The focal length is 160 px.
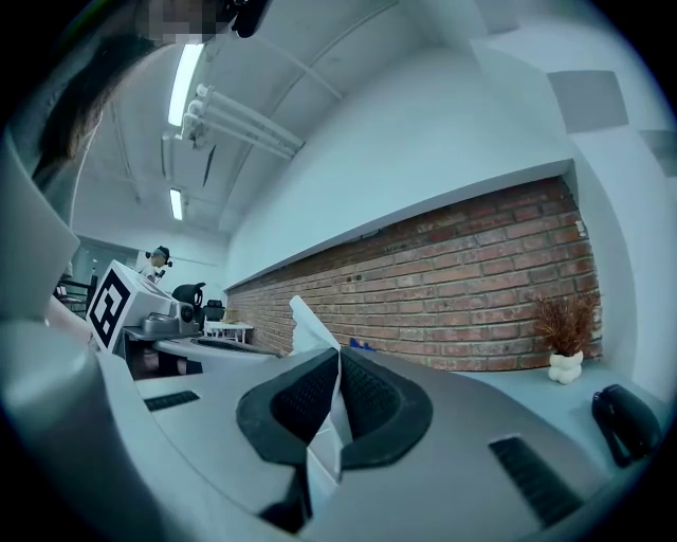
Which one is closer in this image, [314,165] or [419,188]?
[419,188]

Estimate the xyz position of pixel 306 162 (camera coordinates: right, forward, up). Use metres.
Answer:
(-0.342, 1.398, 1.067)

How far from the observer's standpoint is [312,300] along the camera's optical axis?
45.38 inches

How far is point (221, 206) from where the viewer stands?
3.125 meters

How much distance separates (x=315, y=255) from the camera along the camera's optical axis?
121.3 cm

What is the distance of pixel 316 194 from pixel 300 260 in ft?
1.843

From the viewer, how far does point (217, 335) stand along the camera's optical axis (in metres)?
1.766

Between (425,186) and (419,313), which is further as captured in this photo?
(419,313)

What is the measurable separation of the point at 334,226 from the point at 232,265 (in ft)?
10.507

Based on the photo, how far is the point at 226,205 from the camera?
9.964ft

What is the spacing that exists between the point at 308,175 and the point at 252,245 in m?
1.383

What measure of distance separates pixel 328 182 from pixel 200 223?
470.4cm

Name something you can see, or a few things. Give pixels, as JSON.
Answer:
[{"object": "sheet", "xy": [310, 330]}]

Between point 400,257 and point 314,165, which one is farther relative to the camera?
point 314,165

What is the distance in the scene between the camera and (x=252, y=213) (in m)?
2.542

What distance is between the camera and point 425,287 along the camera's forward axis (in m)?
0.636

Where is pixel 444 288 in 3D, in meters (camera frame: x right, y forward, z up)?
(0.421, 0.579, -0.076)

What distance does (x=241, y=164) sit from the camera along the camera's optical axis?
6.744ft
